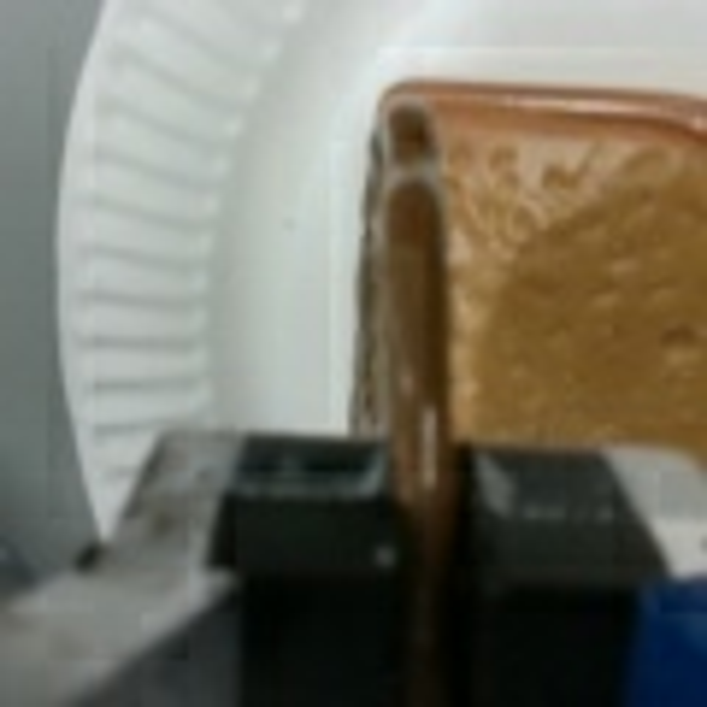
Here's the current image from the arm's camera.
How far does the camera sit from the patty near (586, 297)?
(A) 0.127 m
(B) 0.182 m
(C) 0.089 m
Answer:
A
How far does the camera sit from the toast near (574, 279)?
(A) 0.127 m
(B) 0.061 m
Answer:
A
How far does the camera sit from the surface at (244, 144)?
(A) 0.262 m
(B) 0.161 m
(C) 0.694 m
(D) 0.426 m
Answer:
B
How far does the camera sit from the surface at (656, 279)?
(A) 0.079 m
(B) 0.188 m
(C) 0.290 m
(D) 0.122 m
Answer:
D
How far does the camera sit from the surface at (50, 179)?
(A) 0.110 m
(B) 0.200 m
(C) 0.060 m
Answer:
B
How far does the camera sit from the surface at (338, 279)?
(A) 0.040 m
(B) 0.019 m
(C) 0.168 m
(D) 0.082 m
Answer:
C
